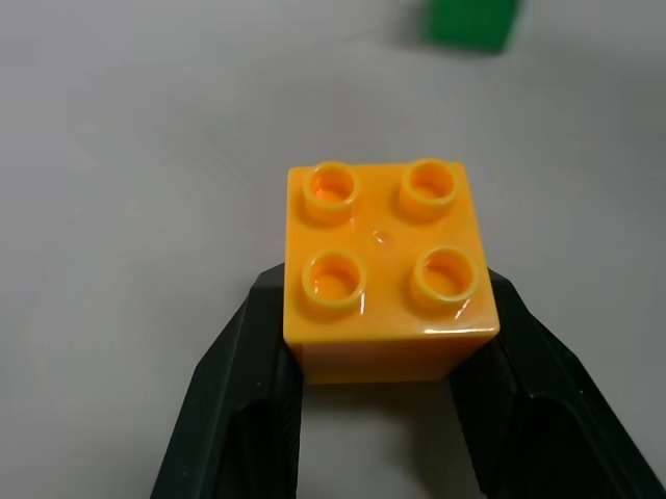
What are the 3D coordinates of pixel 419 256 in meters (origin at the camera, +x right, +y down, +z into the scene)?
(0.014, 0.001, 0.066)

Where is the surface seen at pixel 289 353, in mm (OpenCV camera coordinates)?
(-7, 17, 69)

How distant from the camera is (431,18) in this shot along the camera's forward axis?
14.1 cm

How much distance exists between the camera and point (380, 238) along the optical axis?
72 mm

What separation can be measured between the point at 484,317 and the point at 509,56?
0.386 ft

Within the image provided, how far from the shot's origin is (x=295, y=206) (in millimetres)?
75

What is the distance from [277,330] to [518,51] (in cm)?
13.7

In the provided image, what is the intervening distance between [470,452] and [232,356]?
4.8cm

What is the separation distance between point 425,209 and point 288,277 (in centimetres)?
2.6

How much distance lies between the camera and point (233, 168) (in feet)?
0.399

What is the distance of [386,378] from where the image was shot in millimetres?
83

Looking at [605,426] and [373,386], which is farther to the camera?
[373,386]

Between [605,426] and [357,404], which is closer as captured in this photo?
[605,426]

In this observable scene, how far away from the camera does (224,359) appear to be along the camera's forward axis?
6.6 centimetres

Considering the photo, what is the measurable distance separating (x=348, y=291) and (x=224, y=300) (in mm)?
40

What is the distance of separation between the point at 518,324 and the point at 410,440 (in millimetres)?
31

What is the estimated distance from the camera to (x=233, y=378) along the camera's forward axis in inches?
2.37

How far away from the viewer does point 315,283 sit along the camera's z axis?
6.8 cm

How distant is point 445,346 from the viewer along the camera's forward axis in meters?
0.069

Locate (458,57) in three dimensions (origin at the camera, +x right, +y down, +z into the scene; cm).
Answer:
(4.5, -6.9, 14.6)
